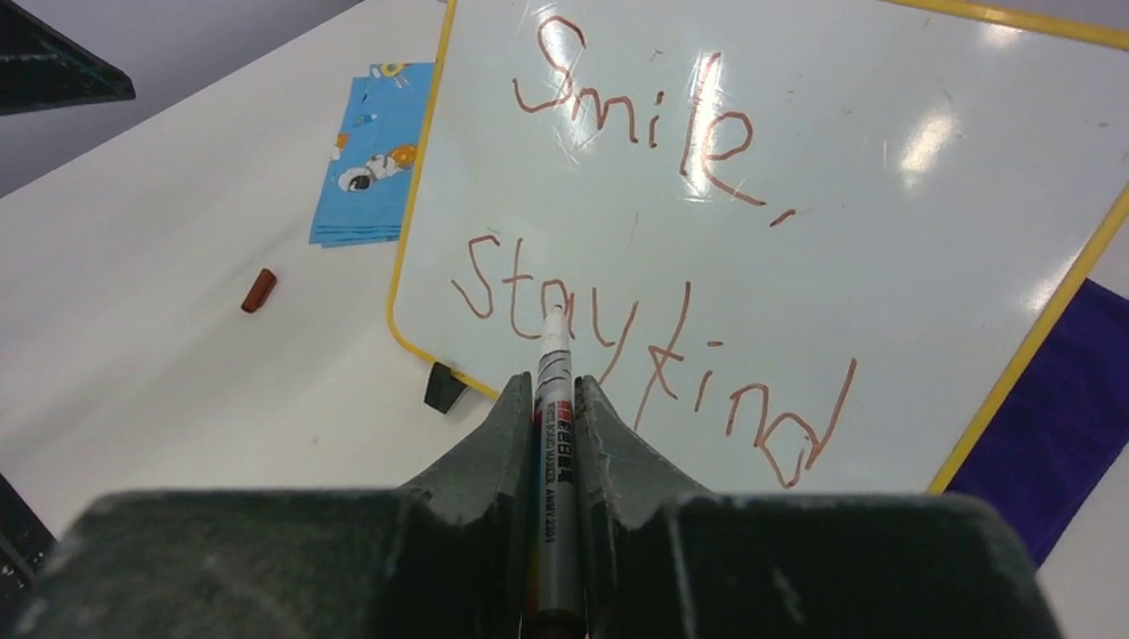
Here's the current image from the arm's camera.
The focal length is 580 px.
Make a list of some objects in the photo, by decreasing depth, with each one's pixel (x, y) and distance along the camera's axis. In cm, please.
1. blue booklet: [368, 177]; 57.0 cm
2. small black block: [442, 390]; 38.8 cm
3. dark blue cloth: [1064, 421]; 36.7 cm
4. whiteboard: [806, 245]; 28.0 cm

